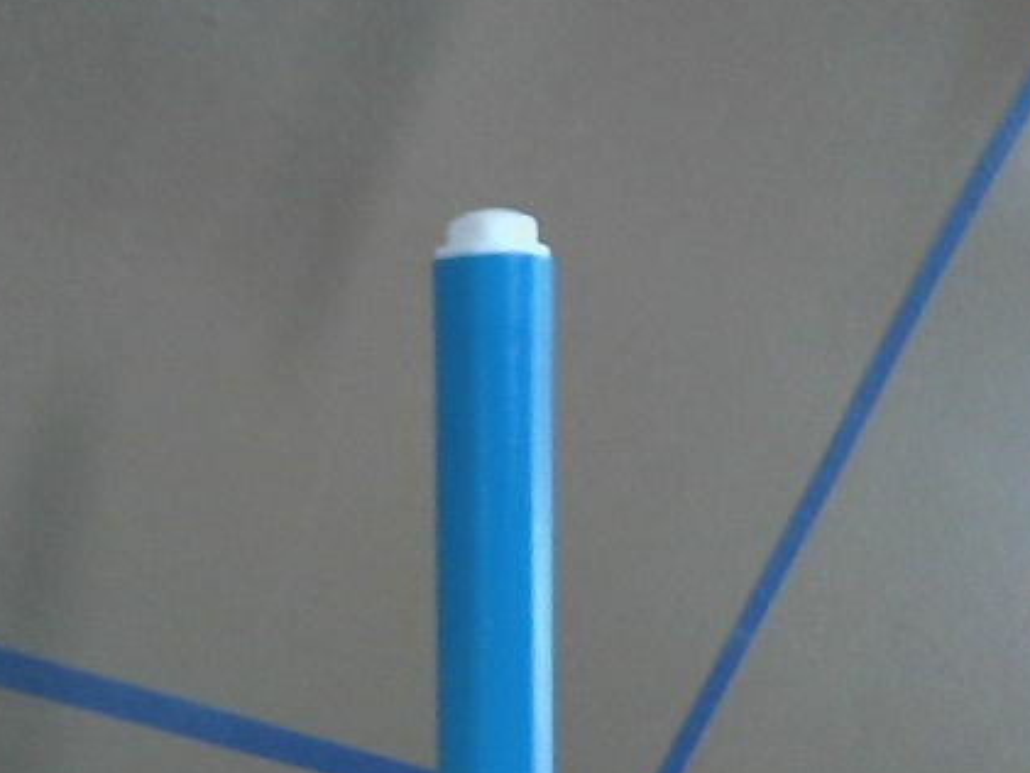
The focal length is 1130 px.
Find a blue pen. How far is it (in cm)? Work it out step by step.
Location: (490, 265)
Opposite edges: (439, 595), (551, 595)
Apparent size = 551 - 439 = 112 px
Actual size ≈ 1.4 cm
Depth = focal length · actual size / apparent size = 1130 · 1.4 / 112 = 14.1 cm
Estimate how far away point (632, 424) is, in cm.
33.7
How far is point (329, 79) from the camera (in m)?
0.280
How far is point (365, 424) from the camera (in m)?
0.302
